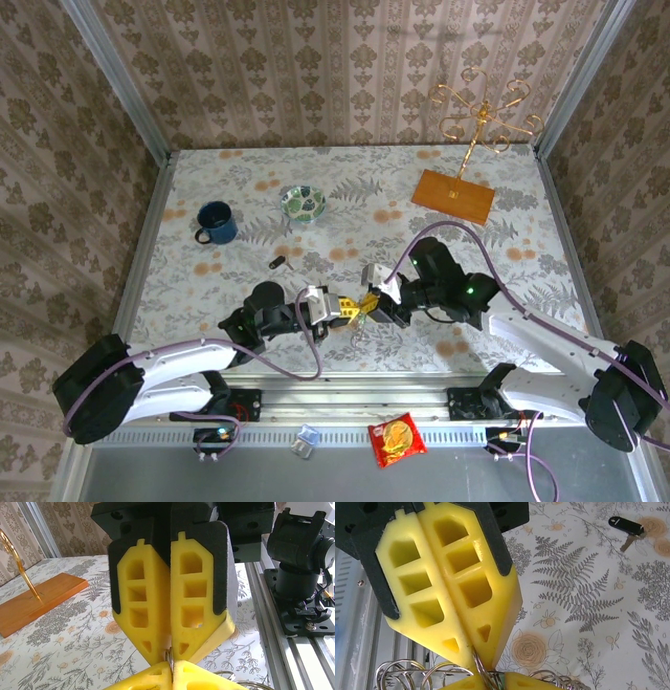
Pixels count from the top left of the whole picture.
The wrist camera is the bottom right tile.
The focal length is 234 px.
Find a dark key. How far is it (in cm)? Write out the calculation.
Position in the image: (626, 525)
Edges: (609, 519), (644, 532)
Apparent size = sqrt((644 - 609)**2 + (532 - 519)**2) = 37 px
Physical size ~ 5.1 cm
Distance = focal length * physical size / apparent size = 234 * 5.1 / 37 = 32.3 cm
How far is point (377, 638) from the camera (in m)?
0.29
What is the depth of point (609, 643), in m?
0.25
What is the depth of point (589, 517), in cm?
35.0
